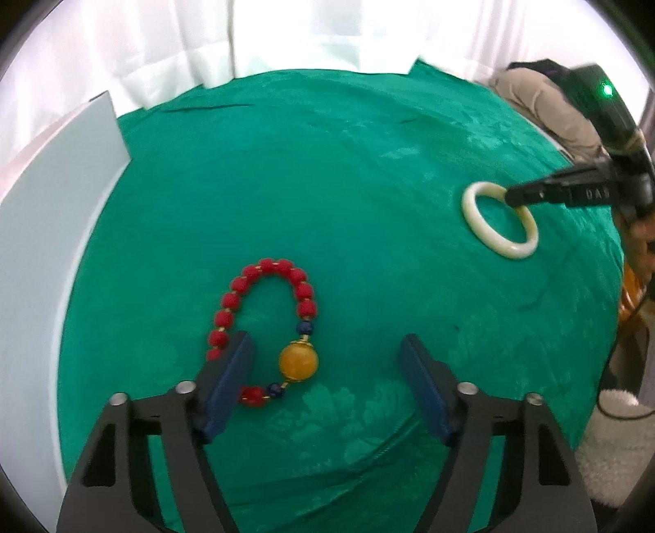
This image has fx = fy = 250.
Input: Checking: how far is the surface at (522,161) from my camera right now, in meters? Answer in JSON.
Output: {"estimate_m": 0.266}
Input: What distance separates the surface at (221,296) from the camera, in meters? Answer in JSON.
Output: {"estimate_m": 0.131}
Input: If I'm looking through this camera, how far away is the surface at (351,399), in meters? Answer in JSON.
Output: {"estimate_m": 0.105}
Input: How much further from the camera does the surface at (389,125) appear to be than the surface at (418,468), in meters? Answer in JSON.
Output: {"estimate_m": 0.175}
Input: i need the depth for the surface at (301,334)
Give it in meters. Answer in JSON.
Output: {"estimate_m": 0.121}
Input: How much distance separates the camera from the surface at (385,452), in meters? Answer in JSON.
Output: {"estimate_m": 0.089}
